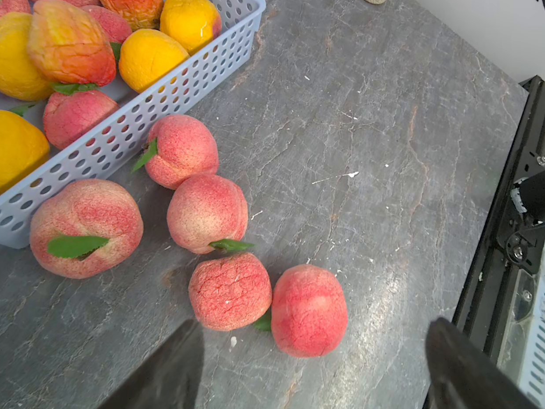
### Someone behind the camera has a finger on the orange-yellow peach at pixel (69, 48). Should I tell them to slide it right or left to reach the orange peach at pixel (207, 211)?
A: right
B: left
A

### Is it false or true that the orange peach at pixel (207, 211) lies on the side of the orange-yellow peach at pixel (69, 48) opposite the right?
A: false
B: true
A

